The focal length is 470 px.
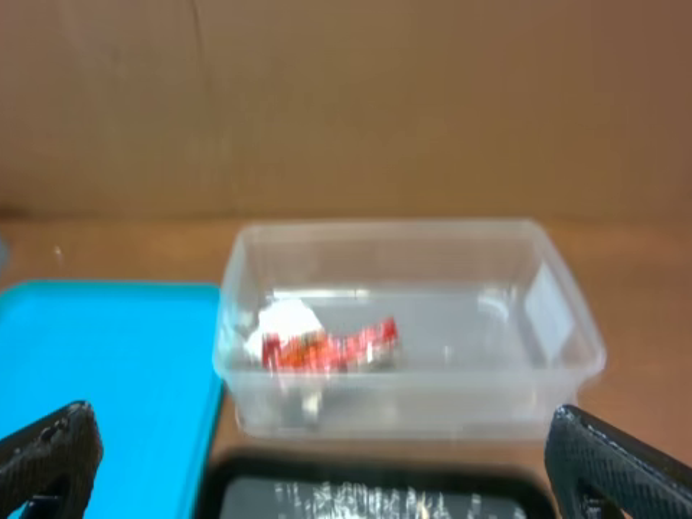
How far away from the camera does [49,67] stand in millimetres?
527

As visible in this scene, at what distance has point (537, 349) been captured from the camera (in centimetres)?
47.8

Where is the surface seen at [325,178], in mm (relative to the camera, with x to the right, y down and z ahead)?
(-29, -110, 633)

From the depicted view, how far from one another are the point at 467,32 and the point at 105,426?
544 mm

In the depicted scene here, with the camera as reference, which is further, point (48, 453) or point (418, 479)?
point (418, 479)

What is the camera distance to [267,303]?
53.8 cm

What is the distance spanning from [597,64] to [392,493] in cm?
49.5

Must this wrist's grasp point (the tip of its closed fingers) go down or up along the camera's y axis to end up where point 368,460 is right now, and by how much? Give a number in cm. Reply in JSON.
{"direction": "down", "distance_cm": 14.2}

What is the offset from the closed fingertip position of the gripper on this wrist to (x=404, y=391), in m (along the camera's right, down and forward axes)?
(0.052, 0.071, 0.284)

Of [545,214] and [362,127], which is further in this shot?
[545,214]

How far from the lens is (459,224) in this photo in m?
0.495

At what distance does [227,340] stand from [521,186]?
0.448 m

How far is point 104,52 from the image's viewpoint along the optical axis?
51.6 centimetres

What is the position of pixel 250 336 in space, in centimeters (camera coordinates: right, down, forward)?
(-9.7, 7.7, 46.5)

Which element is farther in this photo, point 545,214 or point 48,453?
point 545,214

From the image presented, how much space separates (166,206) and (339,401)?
0.422 metres

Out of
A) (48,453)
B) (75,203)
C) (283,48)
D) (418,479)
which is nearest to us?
(48,453)

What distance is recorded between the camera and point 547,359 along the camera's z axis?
1.508 feet

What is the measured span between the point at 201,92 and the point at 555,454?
21.97 inches

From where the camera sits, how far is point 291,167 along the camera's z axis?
24.49 inches

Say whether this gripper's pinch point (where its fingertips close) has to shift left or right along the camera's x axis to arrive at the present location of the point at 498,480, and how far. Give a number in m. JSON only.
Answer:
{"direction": "right", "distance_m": 0.128}

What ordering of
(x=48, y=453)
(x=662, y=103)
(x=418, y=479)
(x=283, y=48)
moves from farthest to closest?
(x=662, y=103) → (x=283, y=48) → (x=418, y=479) → (x=48, y=453)

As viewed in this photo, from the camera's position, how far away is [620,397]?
459 millimetres

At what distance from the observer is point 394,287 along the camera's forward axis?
0.553 meters

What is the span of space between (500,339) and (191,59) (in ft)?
1.522

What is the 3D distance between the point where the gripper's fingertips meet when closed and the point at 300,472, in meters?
0.344

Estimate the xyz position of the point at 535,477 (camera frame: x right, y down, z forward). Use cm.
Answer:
(15.2, 17.6, 38.3)
